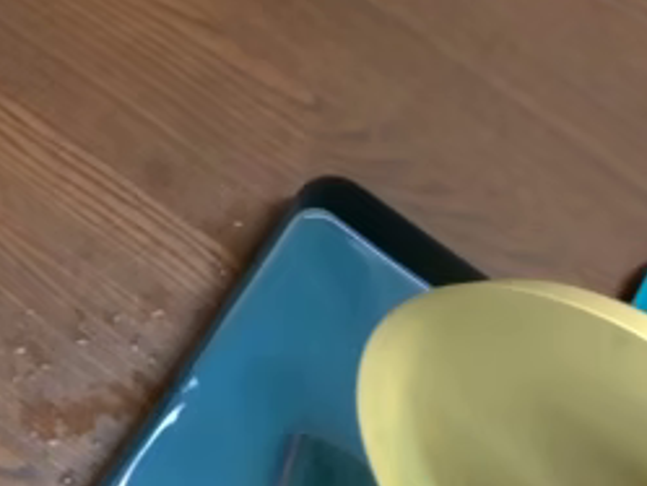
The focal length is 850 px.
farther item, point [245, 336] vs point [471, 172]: point [471, 172]
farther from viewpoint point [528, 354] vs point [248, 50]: point [248, 50]
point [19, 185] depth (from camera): 45.7 cm
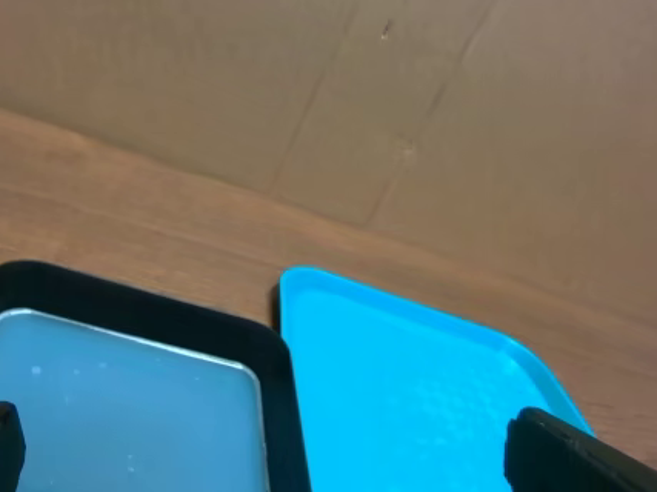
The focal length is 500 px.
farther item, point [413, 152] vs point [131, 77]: point [413, 152]
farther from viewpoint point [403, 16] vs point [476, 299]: point [476, 299]
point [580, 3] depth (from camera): 60.7 cm
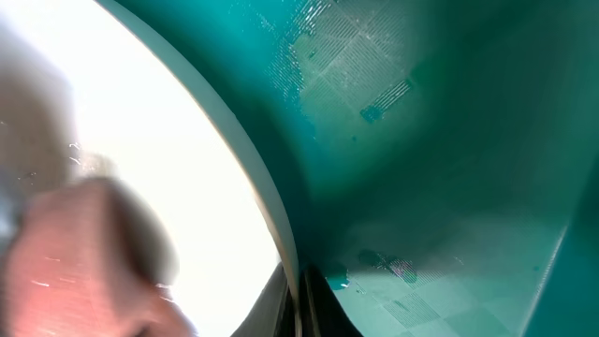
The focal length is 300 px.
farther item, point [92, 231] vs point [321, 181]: point [92, 231]
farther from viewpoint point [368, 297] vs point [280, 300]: point [368, 297]
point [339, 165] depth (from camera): 8.1 cm
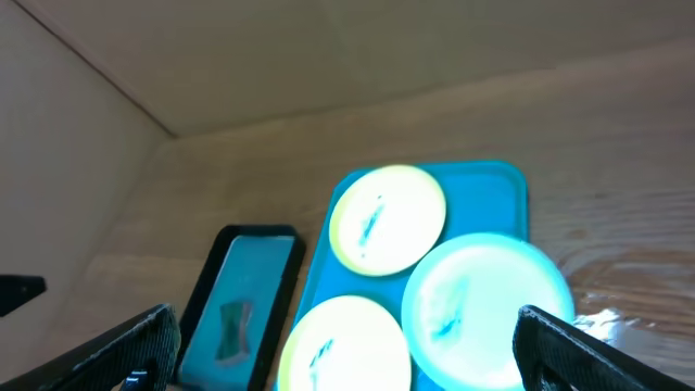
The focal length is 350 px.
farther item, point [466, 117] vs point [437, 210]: point [466, 117]
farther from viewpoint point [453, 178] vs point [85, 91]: point [85, 91]
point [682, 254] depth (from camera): 36.0 cm
